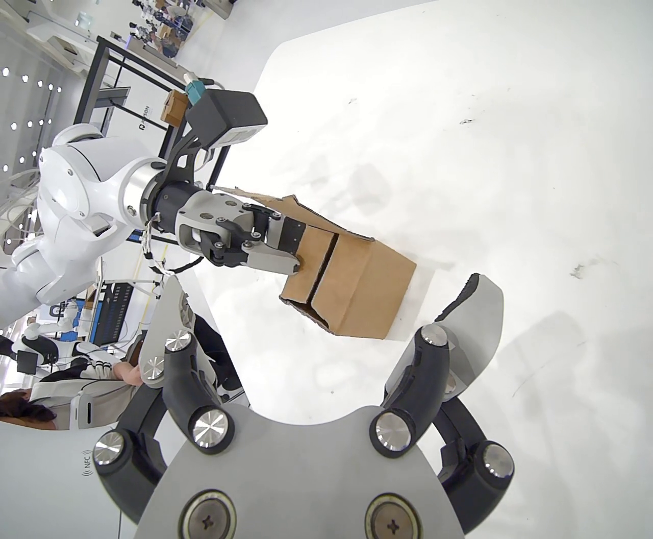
> Looking at this photo, would you say the point at <197, 383> is nearer to the camera than the point at <399, 260>? (yes/no)
yes
> how far is the carton near <357, 281> from the point at <329, 77> in real life
Answer in a sentence.
My estimate is 37.6 centimetres.
> Depth estimate for the carton near <357, 281>, please. Tell me briefly.
18.9 centimetres or so.
